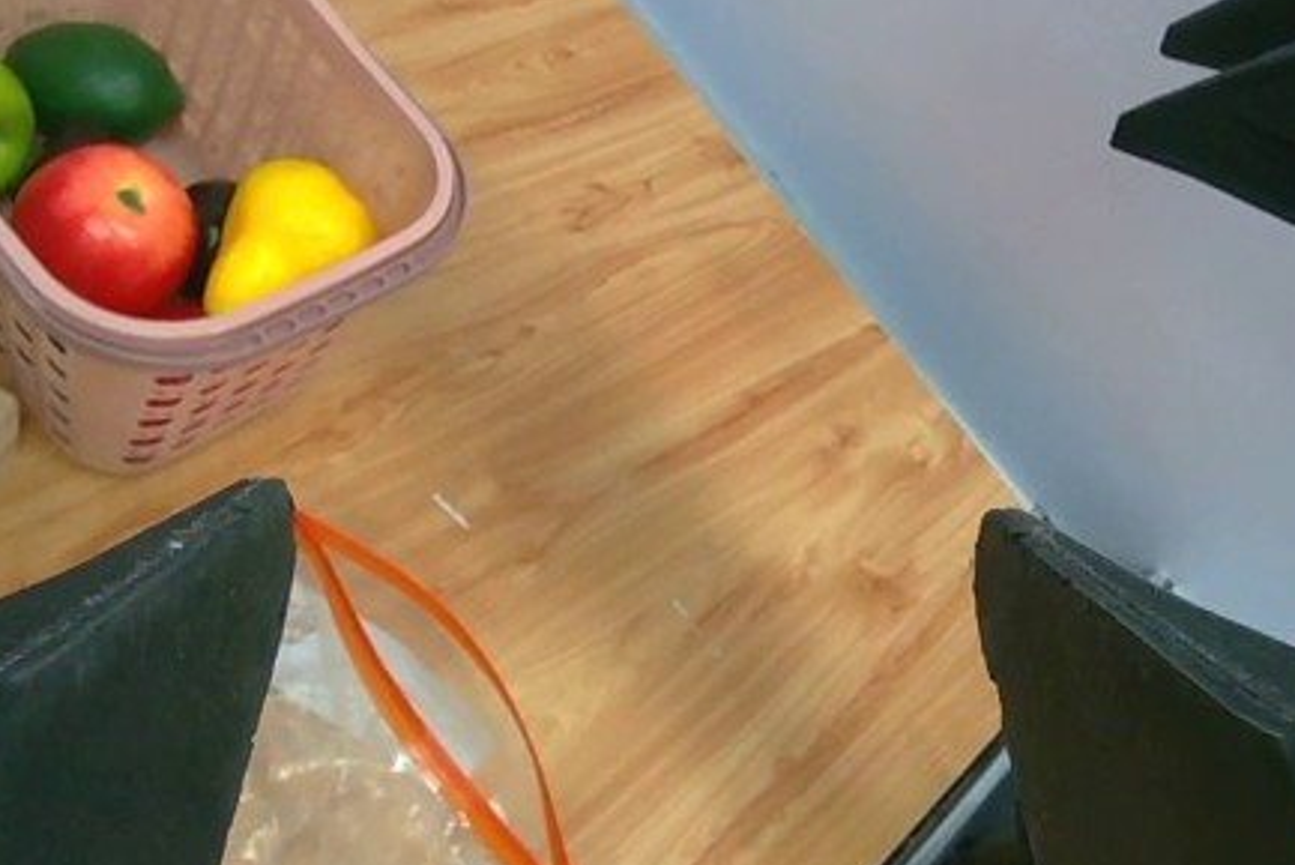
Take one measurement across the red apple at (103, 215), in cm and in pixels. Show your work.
Physical size ≈ 7.5 cm
Edges: (51, 163), (176, 288)
Size in the image = sqrt((176 - 51)^2 + (288 - 163)^2) = 177 px
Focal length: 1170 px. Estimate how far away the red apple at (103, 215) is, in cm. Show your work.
Depth = focal length * physical size / size in the image = 1170 * 7.5 / 177 = 49.6 cm
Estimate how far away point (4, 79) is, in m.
0.57
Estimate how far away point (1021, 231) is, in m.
0.84
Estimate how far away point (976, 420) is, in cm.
92.9
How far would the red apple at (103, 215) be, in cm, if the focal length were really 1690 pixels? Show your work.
Depth = focal length * physical size / size in the image = 1690 * 7.5 / 177 = 71.6 cm
